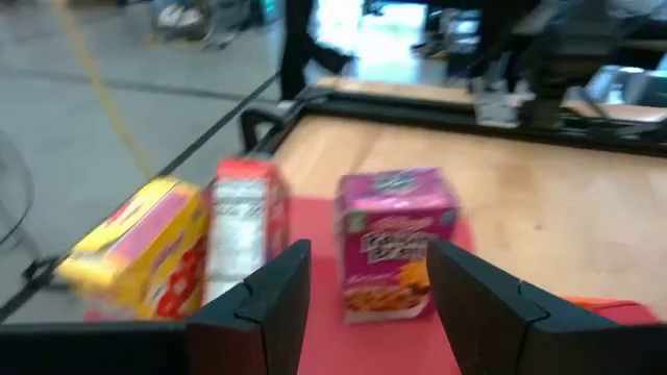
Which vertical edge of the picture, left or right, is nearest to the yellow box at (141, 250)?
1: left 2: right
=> 1
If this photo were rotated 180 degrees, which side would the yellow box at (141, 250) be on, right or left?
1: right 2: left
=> 1
